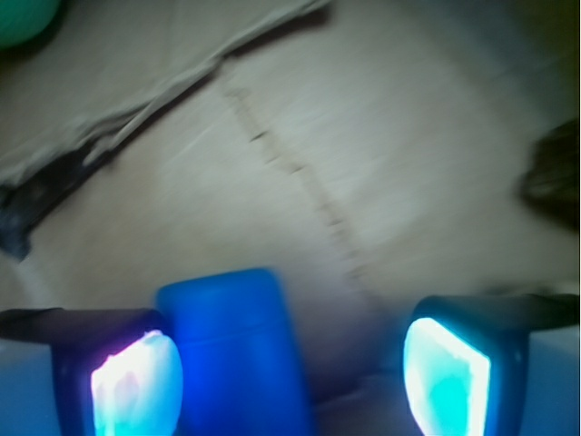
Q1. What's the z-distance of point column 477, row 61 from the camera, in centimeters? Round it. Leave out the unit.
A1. 9

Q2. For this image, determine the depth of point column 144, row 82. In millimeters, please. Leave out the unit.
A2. 96

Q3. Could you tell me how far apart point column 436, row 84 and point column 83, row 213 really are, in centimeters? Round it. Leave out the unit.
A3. 12

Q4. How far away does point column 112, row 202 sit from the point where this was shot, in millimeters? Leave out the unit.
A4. 98

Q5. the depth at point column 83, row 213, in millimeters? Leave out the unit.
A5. 99

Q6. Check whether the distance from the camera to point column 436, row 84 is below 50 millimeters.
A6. no

